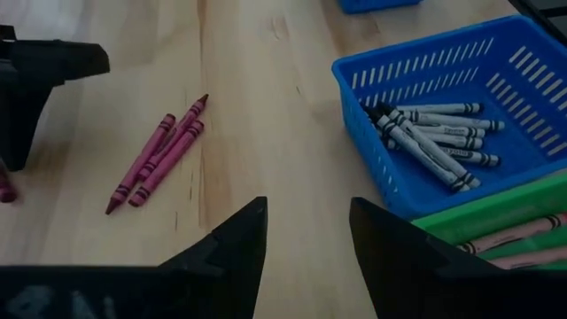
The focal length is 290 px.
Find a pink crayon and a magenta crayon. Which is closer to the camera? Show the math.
Pink crayon: at (193, 131), depth ≈ 23.1 cm
Magenta crayon: at (122, 190), depth ≈ 20.9 cm
Depths: 20.9 < 23.1
Answer: magenta crayon
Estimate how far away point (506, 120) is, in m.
0.225
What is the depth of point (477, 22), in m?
0.292
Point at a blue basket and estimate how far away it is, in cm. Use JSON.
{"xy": [493, 63], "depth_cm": 22.7}
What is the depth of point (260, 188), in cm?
21.0
